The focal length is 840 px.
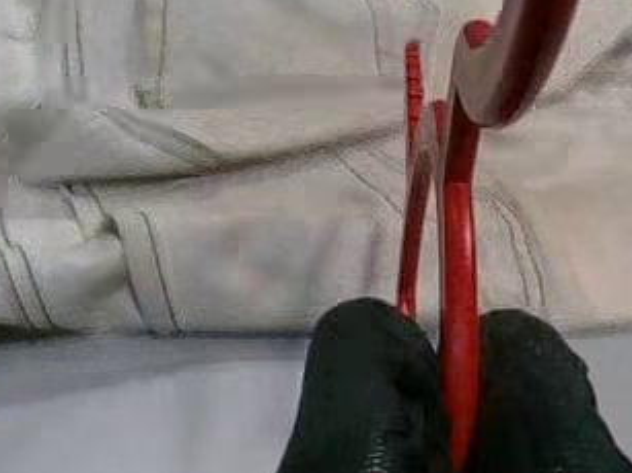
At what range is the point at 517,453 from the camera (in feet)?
0.226

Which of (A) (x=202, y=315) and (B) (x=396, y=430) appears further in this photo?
(A) (x=202, y=315)

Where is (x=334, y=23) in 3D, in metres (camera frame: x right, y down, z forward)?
(0.010, -0.109, 0.433)

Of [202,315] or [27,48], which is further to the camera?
[27,48]

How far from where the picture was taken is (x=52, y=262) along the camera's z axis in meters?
0.273

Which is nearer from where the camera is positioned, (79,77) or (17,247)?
(17,247)

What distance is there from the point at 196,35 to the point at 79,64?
0.187ft

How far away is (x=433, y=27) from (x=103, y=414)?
0.285 m

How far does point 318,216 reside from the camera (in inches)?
11.40

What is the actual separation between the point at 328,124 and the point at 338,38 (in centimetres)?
6.5

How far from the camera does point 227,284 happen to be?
27.7 cm

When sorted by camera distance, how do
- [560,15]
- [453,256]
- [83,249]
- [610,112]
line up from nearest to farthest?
[560,15], [453,256], [83,249], [610,112]

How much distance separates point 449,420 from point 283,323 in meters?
0.207

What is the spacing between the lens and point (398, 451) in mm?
66

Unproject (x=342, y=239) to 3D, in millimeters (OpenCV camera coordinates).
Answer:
(10, 2, 291)

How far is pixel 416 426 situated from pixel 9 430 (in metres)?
0.215

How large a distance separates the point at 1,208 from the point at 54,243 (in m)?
0.053

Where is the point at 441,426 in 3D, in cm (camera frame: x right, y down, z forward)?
(1.1, 1.7, 7.2)

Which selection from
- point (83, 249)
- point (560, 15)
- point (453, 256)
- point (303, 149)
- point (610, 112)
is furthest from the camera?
point (610, 112)

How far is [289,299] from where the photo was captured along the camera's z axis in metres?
0.275

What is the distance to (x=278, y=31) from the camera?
1.387ft

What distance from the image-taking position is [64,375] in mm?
274

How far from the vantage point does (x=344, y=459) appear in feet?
0.214
